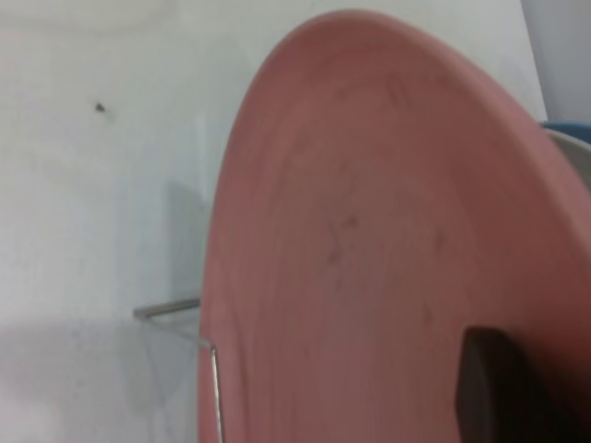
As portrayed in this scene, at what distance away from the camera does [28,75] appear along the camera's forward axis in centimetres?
28.7

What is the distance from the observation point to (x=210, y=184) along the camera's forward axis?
1.053 ft

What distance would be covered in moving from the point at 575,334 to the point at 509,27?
1.342ft

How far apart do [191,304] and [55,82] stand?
13.1 cm

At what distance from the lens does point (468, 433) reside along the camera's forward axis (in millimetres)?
118

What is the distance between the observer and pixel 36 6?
0.294 meters

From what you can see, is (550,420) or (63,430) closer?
(550,420)

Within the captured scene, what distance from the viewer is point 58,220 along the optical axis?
0.928 feet

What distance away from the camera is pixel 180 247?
12.14 inches

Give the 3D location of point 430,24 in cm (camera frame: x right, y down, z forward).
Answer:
(9.5, -13.9, 41.6)

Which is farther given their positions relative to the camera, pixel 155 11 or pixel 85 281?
pixel 155 11

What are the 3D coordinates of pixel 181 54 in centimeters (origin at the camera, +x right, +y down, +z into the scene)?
(-6.3, -9.3, 32.6)

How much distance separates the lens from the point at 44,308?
27.4 centimetres

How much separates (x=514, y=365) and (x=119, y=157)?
241 millimetres

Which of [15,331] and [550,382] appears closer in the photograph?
[550,382]

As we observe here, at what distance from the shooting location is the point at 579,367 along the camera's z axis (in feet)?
0.329

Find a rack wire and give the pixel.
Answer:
(214, 394)

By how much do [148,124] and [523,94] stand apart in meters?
0.289
